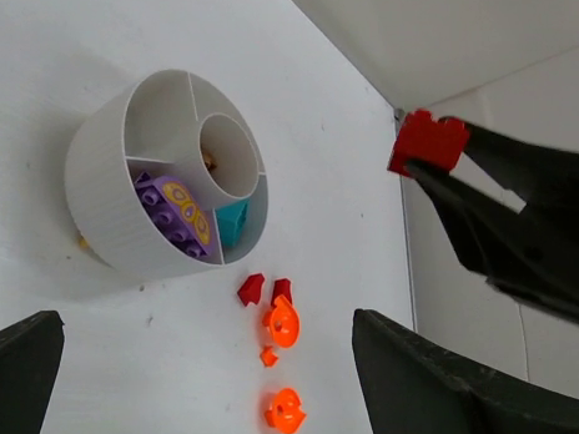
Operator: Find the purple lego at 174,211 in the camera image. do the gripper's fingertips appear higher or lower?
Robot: In the camera image, the gripper's fingertips appear lower than the purple lego at 174,211.
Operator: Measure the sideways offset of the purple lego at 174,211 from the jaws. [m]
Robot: Close to 0.024 m left.
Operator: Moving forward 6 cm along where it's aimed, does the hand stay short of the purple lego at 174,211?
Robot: Yes
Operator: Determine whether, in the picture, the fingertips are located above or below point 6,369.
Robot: In the picture, the fingertips are above point 6,369.
